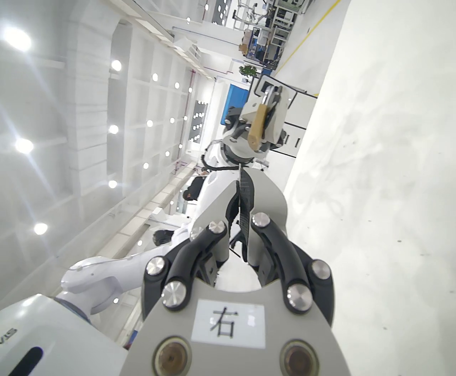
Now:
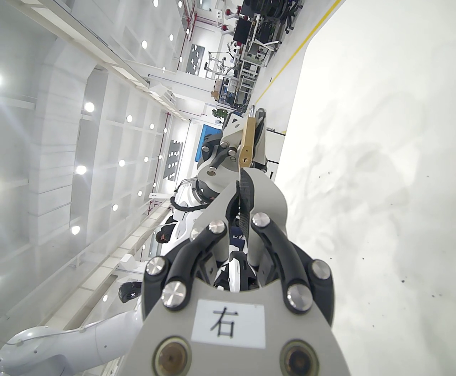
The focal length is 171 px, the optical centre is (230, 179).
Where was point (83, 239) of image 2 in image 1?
[120, 192]
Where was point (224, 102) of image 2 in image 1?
[252, 58]
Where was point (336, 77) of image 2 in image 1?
[377, 42]
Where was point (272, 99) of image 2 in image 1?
[307, 55]
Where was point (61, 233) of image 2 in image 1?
[100, 186]
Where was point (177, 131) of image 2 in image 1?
[202, 91]
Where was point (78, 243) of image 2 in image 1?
[115, 196]
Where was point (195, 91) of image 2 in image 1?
[222, 44]
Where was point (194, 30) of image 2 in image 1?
out of view
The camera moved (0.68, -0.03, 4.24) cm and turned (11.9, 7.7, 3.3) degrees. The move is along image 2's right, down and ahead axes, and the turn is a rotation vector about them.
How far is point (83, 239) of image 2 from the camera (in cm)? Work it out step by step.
Match in image 1: (120, 192)
Lens distortion: too large to triangulate
Depth by eye: about 408.2 cm
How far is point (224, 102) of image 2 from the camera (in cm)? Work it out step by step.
Match in image 1: (252, 58)
Lens distortion: small
Without the rotation = (252, 58) rotated by (-11.9, -7.7, -3.3) degrees = (222, 105)
Shift in y = 105 - 102 = 3 px, too small to triangulate
Depth by eye: about 619.3 cm
